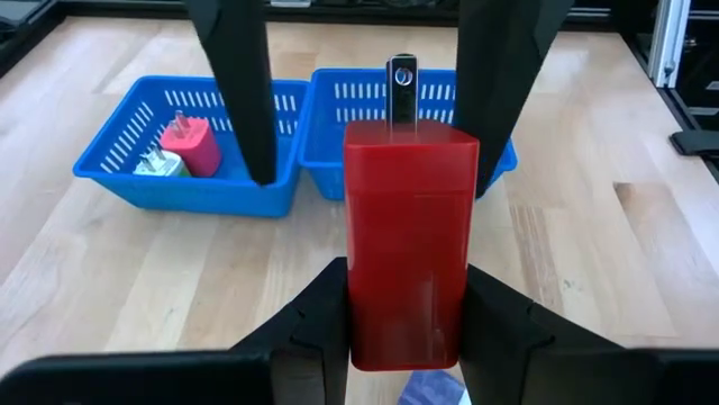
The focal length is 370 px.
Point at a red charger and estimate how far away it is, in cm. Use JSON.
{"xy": [188, 136], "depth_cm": 28.4}
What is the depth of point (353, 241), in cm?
7.7
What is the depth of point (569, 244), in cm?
27.5
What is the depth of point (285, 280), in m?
0.260
